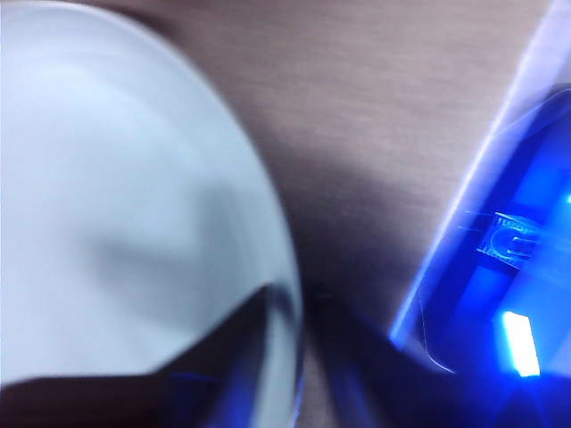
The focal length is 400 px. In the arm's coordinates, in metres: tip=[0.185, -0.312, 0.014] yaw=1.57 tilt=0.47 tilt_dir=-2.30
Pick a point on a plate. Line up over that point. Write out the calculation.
Plate: pixel (115, 197)
Where the gripper would land: (291, 296)
Error right in the image ≈ -0.065 m
Error up in the image ≈ 0.033 m
Image right, in the arm's axes = (cos(yaw), sin(yaw)) = (cos(1.57), sin(1.57)) = (0.001, 1.000)
Image up, in the arm's axes = (-sin(yaw), cos(yaw)) = (-1.000, 0.001)
Move = error right × image right + error up × image up = -0.065 × (0.001, 1.000) + 0.033 × (-1.000, 0.001) = (-0.033, -0.065) m
Goal = tip + move = (0.185, -0.312) + (-0.033, -0.065) = (0.152, -0.377) m
Distance to move = √((-0.033)² + (-0.065)²) = 0.073 m
Lined up already (within 0.02 m)? 0.073 ≥ 0.02, so no
